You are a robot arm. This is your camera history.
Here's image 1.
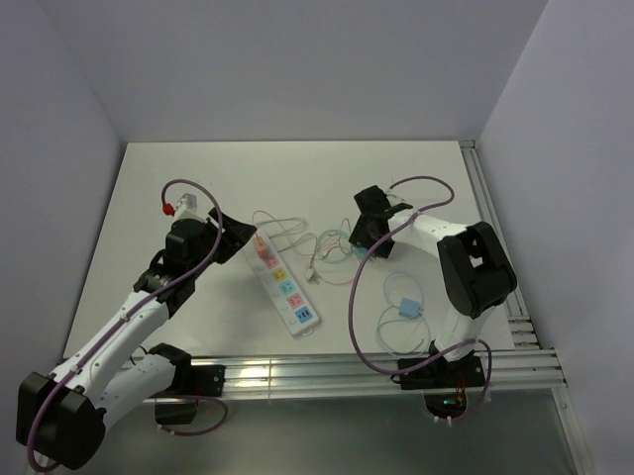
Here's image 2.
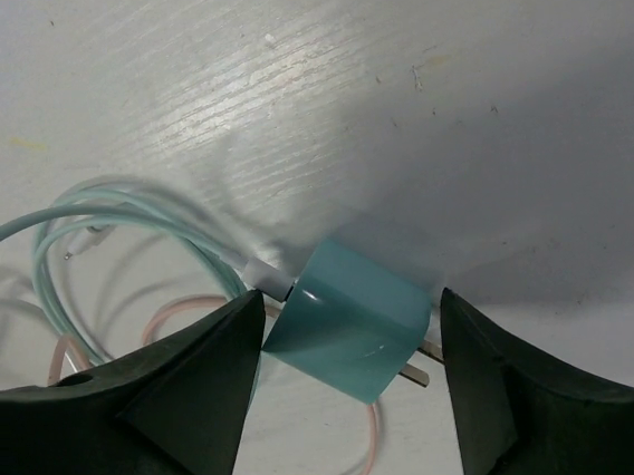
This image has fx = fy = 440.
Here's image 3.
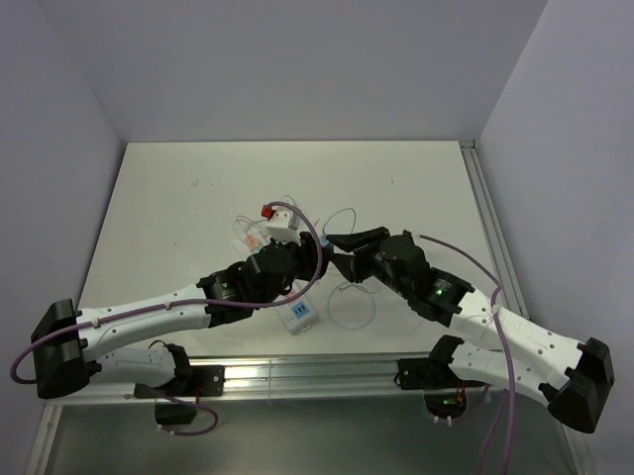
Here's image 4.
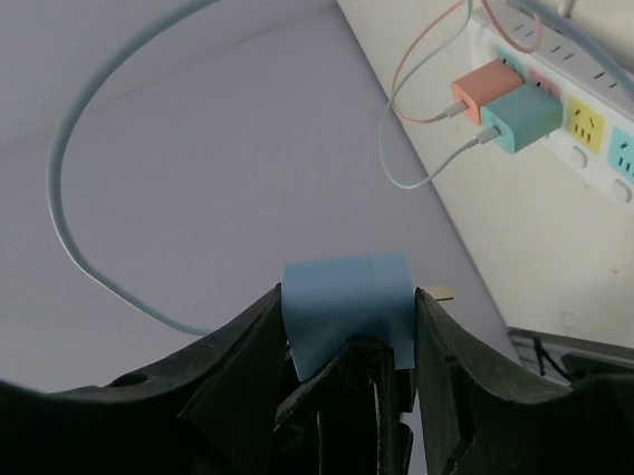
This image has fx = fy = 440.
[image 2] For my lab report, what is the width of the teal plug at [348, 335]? 4.0cm
